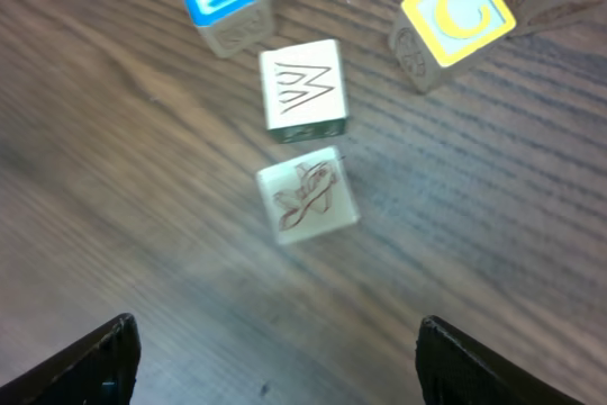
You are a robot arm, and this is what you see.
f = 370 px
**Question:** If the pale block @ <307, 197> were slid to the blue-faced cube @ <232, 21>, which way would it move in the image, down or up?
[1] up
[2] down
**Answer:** 1

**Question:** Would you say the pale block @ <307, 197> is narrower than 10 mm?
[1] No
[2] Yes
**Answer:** 1

